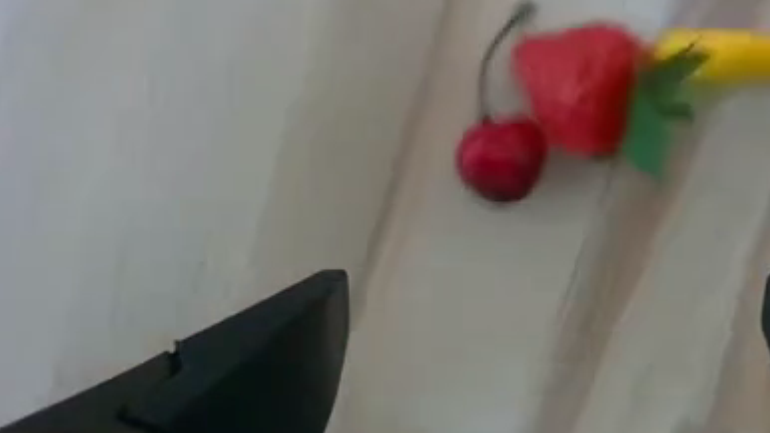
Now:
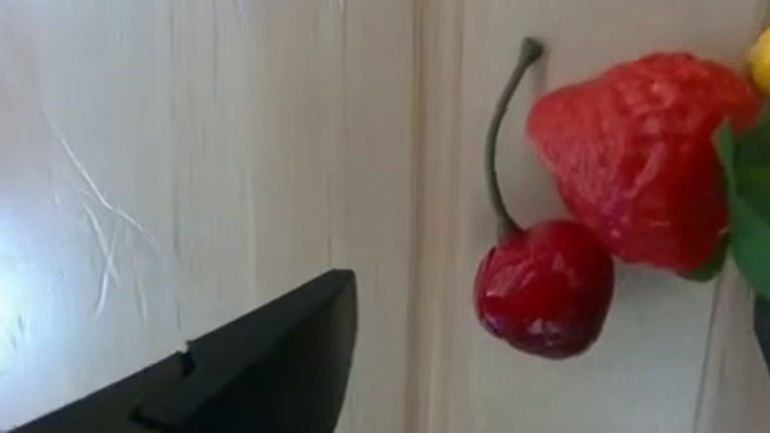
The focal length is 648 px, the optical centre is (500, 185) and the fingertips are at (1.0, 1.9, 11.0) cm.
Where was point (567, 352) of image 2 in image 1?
[505, 201]
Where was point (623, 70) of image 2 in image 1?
[580, 32]
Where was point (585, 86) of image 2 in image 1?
[555, 38]
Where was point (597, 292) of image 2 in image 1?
[533, 166]
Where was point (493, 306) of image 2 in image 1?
[466, 161]
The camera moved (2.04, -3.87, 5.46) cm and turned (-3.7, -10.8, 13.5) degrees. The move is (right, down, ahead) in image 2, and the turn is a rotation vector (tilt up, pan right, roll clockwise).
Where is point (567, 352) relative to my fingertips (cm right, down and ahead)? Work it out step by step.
In image 1: (505, 201)
Lens distortion: small
Corrected for the turn = (505, 201) rotated by (3.7, 10.8, -13.5) degrees = (626, 143)
Disparity in y = 143 - 352 = -209 px
Pixels from centre = 143 - 185 = -42 px
Depth = (focal length * move down - pixels from centre * move ahead) / disparity = (648 * (-3.87) - (-42) * 5.46) / (-209) = (-2507.76 - (-229.32)) / (-209) = -2278.44 / (-209) = 10.9 cm
Right of the camera = (x - centre x) * depth / focal length = (567 - 500) * 10.9 / 648 = 1.1 cm
Down from the camera = (y - centre y) * depth / focal length = (352 - 185) * 10.9 / 648 = 2.8 cm
Offset = (right, down, depth) - fingertips = (1.1, 2.8, 10.9) - (1.0, 1.9, 11.0) = (0.1, 0.9, -0.1) cm
Between the fingers? yes
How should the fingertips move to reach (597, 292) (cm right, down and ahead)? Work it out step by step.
In image 1: (533, 166)
Lens distortion: small
Corrected for the turn = (533, 166) rotated by (3.7, 10.8, -13.5) degrees = (647, 101)
Disparity in y = 101 - 292 = -191 px
Pixels from centre = 101 - 185 = -84 px
Depth = (focal length * move down - pixels from centre * move ahead) / disparity = (648 * (-3.87) - (-84) * 5.46) / (-191) = (-2507.76 - (-458.64)) / (-191) = -2049.12 / (-191) = 10.7 cm
Right of the camera = (x - centre x) * depth / focal length = (597 - 500) * 10.7 / 648 = 1.6 cm
Down from the camera = (y - centre y) * depth / focal length = (292 - 185) * 10.7 / 648 = 1.8 cm
Offset = (right, down, depth) - fingertips = (1.6, 1.8, 10.7) - (1.0, 1.9, 11.0) = (0.6, -0.1, -0.3) cm
Between the fingers? yes
